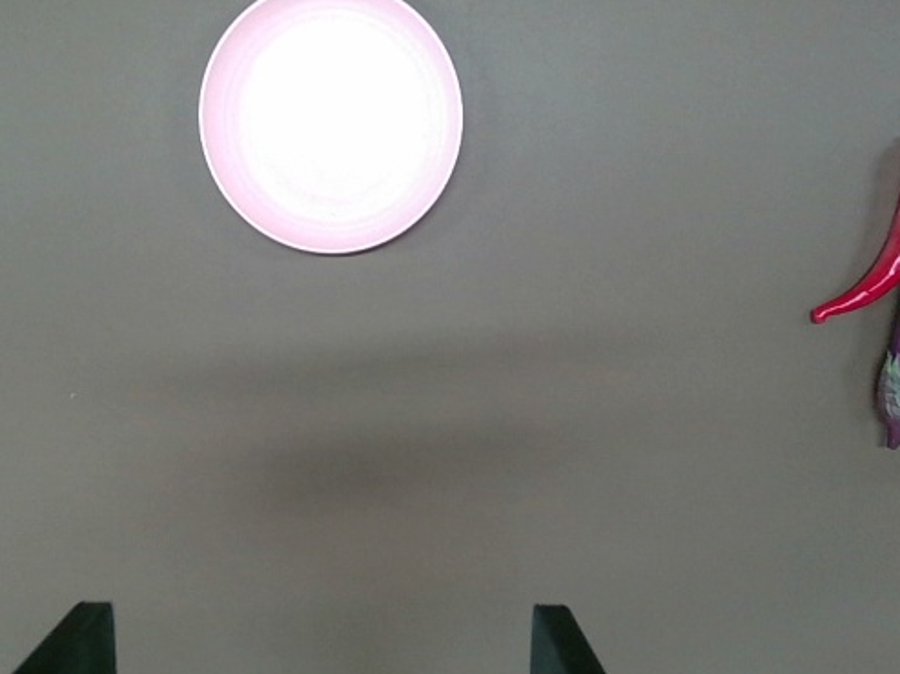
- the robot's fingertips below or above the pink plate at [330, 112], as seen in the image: Below.
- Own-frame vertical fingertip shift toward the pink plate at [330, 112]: Up.
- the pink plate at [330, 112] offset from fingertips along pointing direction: 39 cm.
